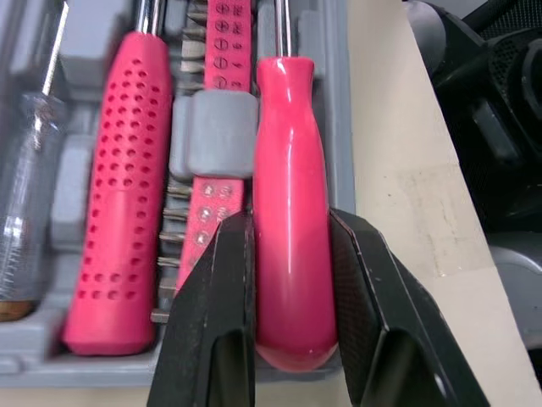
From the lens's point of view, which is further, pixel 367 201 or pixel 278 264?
pixel 367 201

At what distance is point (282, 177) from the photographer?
0.296 ft

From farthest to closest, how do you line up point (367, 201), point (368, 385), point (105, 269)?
point (367, 201) → point (105, 269) → point (368, 385)

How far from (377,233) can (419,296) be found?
0.70 inches

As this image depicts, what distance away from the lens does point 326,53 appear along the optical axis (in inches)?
4.44

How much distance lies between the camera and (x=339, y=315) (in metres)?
0.077

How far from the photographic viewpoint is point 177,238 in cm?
9.8

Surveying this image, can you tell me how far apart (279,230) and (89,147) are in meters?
0.068

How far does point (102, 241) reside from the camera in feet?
0.302

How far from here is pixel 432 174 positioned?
0.423 feet

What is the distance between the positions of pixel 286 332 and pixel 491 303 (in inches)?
3.41

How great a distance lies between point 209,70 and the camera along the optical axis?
0.109 meters

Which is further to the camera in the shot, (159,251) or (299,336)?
(159,251)

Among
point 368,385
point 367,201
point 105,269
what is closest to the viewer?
point 368,385

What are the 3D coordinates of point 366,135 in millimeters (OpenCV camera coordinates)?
(37, -27, 130)

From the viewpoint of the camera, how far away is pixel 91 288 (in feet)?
0.290

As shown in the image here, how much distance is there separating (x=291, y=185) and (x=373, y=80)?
76mm

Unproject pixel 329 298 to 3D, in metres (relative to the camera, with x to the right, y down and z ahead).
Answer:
(0.014, 0.022, 0.079)

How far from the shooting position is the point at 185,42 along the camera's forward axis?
11.8 centimetres

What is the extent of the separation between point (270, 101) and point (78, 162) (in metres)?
0.062

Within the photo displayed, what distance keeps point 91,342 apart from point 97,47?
0.093m

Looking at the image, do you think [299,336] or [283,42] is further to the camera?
[283,42]

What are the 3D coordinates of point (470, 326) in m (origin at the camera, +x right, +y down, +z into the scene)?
(0.069, 0.043, 0.115)
